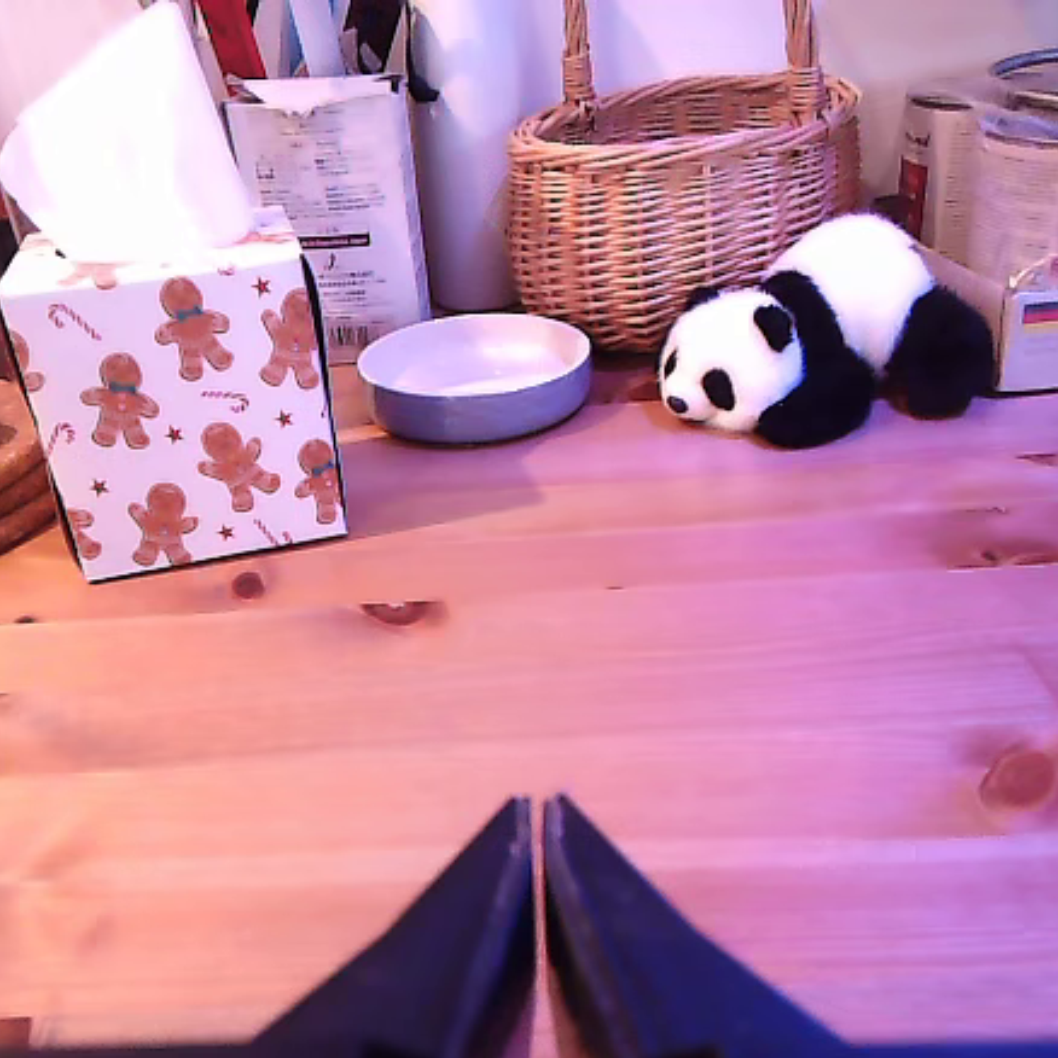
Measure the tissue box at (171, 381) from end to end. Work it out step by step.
True span ≈ 12.2 cm
Opposite edges: (150, 263), (204, 558)
Span in the image = √((204 − 150)² + (558 − 263)²) = 300 px
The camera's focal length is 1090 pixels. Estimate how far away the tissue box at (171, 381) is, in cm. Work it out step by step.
Depth = focal length × true span / span in the image = 1090 × 12.2 / 300 = 44.3 cm
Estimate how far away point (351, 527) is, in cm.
49.2
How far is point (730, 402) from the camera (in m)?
0.54
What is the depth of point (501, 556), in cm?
46.0
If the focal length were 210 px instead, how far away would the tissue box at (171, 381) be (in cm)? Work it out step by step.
Depth = focal length × true span / span in the image = 210 × 12.2 / 300 = 8.5 cm
